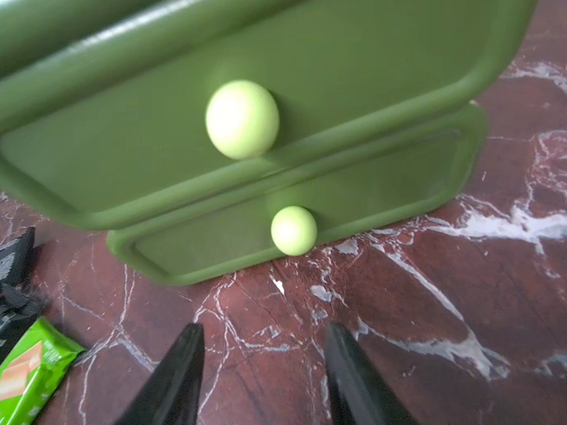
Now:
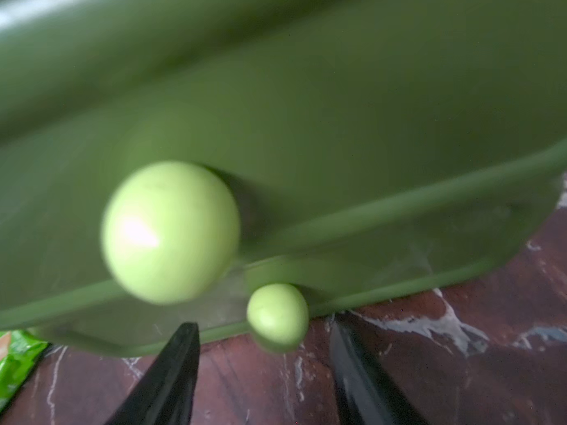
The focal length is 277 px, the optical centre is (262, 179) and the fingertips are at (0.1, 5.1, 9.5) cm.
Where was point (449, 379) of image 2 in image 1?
[472, 402]
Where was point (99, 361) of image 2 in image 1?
[127, 373]
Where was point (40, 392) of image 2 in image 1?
[71, 401]
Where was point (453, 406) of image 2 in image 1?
out of view
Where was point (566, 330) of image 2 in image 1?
out of view
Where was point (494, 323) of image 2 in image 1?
[515, 349]
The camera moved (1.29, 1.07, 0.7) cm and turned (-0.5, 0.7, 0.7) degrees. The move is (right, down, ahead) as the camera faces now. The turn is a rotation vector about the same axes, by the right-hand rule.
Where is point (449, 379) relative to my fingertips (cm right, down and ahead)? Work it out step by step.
In image 1: (472, 402)
Lens distortion: small
Corrected for the turn = (472, 402) rotated by (0.5, -0.7, -0.7) degrees = (468, 394)
Shift in x = 468 - 449 = 19 px
Pixels from centre = 468 - 262 = 206 px
Depth = (focal length * move right - pixels from centre * move ahead) / shift = (277 * 1.29 - 206 * 0.7) / 19 = (357.33 - 144.2) / 19 = 213.13 / 19 = 11.2 cm
Right of the camera ≈ 7.6 cm
Down from the camera ≈ 7.6 cm
From the fingertips = (right, down, depth) - fingertips = (7.6, 7.6, 11.2) - (0.1, 5.1, 9.5) = (7.5, 2.5, 1.7) cm
Between the fingers? no
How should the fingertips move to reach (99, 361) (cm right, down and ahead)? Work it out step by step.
In image 1: (127, 373)
Lens distortion: small
Corrected for the turn = (127, 373) rotated by (0.5, -0.7, -0.7) degrees = (126, 372)
Shift in x = 126 - 99 = 27 px
Pixels from centre = 126 - 262 = -136 px
Depth = (focal length * move right - pixels from centre * move ahead) / shift = (277 * 1.29 - (-136) * 0.7) / 27 = (357.33 - (-95.2)) / 27 = 452.53 / 27 = 16.8 cm
Right of the camera ≈ -10.0 cm
Down from the camera ≈ 10.4 cm
From the fingertips = (right, down, depth) - fingertips = (-10.0, 10.4, 16.8) - (0.1, 5.1, 9.5) = (-10.1, 5.3, 7.3) cm
Between the fingers? no
